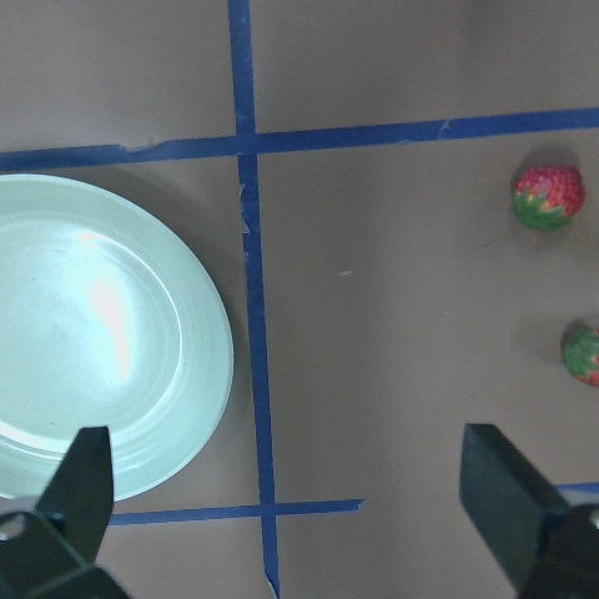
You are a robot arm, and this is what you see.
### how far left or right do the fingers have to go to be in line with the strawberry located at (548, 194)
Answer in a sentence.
Compared with the fingertips, the strawberry located at (548, 194) sits off to the side by 131 mm right.

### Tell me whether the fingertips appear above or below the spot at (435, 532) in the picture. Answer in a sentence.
In the picture, the fingertips are above the spot at (435, 532).

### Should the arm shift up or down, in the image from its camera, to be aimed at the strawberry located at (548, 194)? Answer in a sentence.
In my own camera frame, to point at the strawberry located at (548, 194) I have to go up.

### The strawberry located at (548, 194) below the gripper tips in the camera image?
No.

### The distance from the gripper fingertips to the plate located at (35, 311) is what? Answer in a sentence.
The distance separating the plate from the fingertips is 207 mm.

